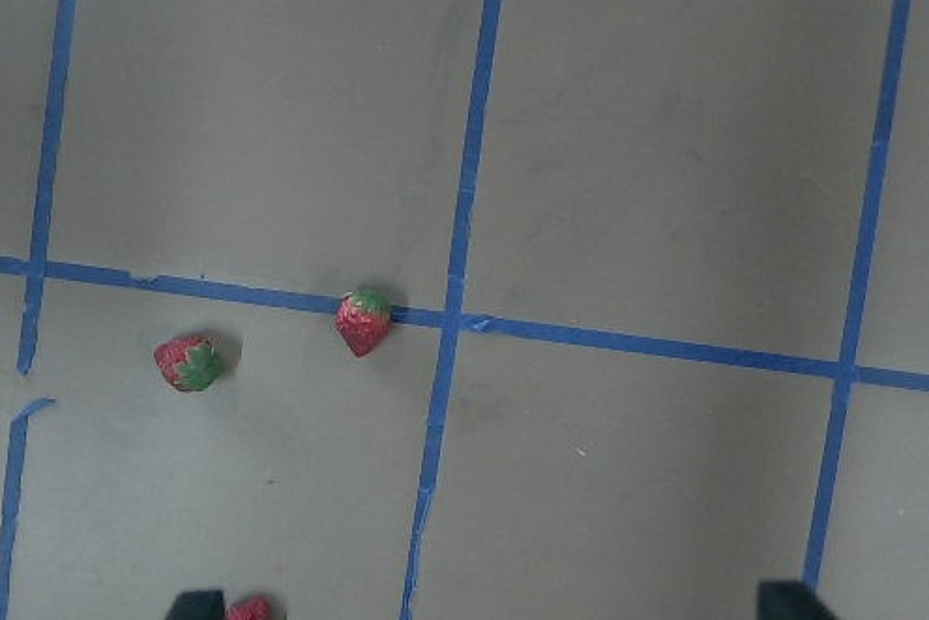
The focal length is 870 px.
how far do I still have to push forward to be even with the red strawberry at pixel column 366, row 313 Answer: Estimated 32.6 cm.
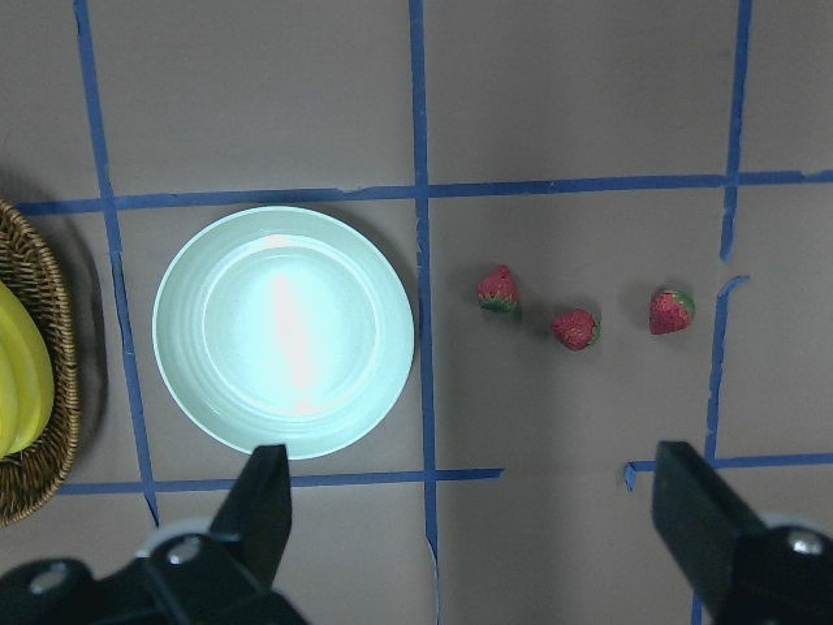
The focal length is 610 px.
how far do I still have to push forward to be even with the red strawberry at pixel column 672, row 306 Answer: Estimated 30.6 cm.
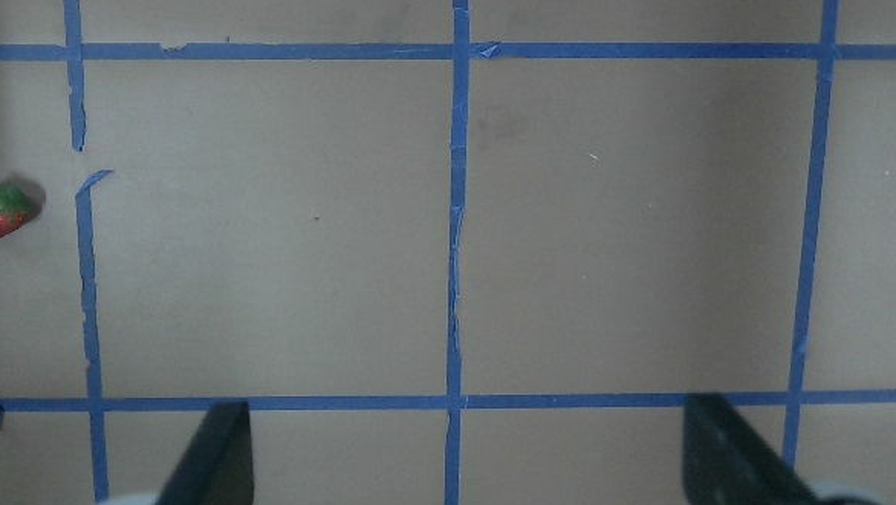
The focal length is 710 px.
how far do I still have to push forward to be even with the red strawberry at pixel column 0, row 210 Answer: Estimated 27.3 cm.
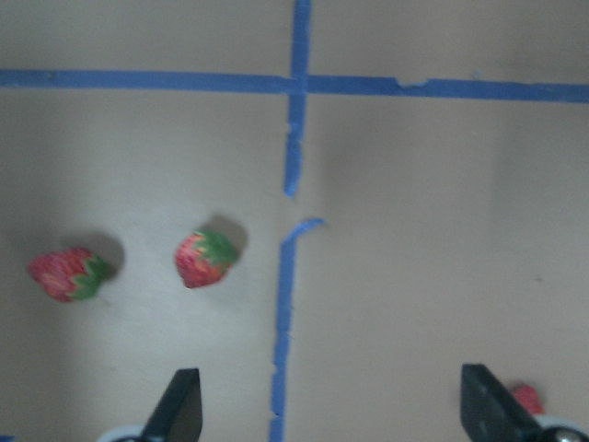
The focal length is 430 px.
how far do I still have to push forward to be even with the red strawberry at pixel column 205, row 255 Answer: Estimated 7.0 cm.
